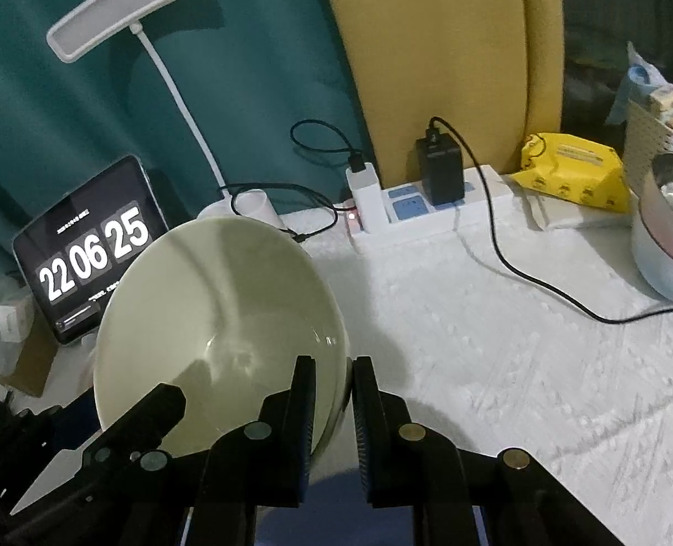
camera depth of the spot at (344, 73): 330 mm
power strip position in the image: (424, 207)
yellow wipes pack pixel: (568, 169)
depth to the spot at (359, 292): 334 mm
